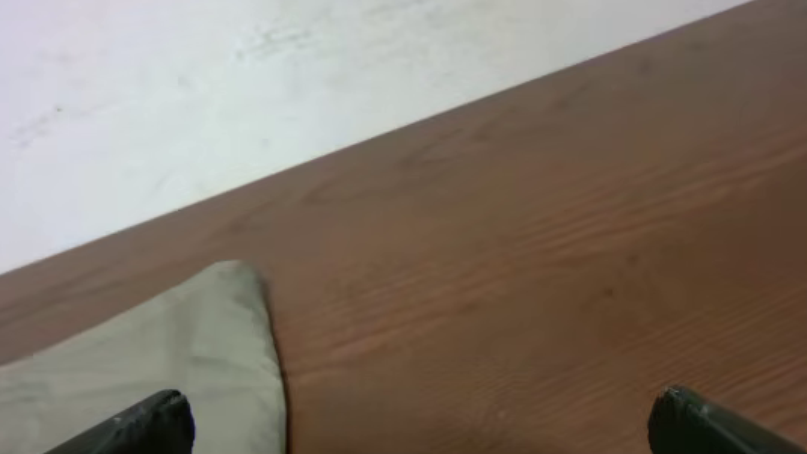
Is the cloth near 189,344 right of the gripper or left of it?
left
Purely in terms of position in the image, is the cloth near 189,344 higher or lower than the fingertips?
higher
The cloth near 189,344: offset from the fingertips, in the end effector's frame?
left 159 mm, down 137 mm, forward 197 mm
